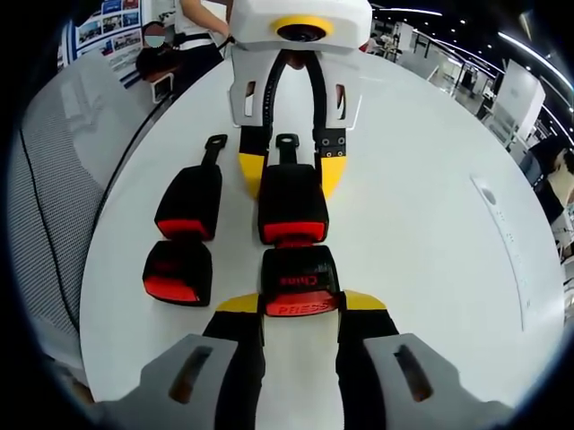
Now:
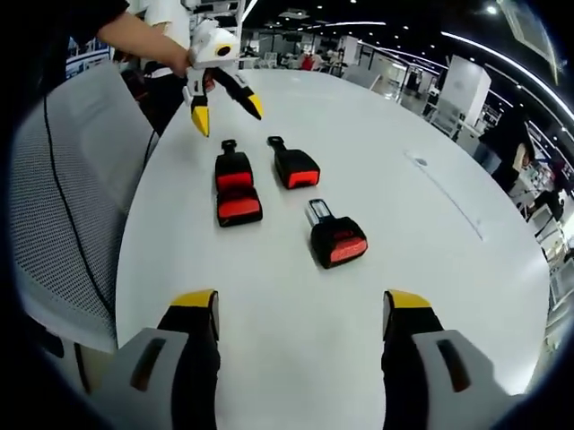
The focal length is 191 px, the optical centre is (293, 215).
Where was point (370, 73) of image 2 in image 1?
[426, 62]
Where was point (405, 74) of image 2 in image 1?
[461, 71]
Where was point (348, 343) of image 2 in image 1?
out of view
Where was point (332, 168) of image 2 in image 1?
[367, 202]
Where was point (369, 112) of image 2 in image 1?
[429, 107]
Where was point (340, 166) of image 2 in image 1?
[381, 197]
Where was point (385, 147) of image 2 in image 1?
[449, 163]
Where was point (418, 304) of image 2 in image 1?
on the gripper
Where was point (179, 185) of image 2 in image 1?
[138, 209]
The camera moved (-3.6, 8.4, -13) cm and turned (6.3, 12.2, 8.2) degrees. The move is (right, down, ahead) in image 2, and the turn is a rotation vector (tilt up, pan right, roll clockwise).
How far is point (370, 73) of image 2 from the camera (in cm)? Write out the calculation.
Same point in image 1: (426, 62)
Lens distortion: too large to triangulate
Depth ~ 118.5 cm
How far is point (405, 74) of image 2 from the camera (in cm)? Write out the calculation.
Same point in image 1: (461, 71)
Lens distortion: too large to triangulate
Depth ~ 327.4 cm
